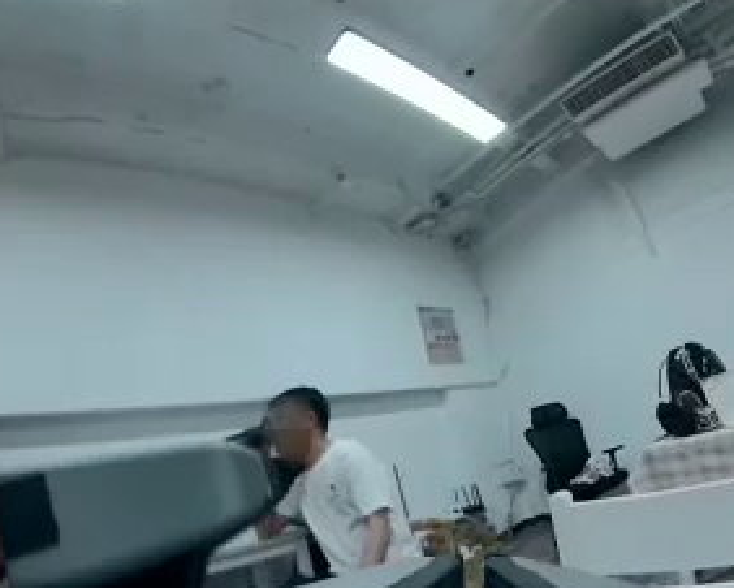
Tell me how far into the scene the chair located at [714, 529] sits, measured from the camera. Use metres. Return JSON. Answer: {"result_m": 0.263}
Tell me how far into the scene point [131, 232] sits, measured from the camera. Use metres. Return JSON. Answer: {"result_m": 2.468}
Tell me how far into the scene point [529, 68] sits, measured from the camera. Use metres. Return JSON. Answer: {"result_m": 2.664}
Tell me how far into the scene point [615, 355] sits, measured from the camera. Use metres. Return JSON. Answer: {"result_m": 2.783}
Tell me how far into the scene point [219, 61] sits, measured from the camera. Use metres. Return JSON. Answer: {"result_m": 2.331}
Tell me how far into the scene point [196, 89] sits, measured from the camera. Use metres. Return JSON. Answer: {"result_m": 2.466}
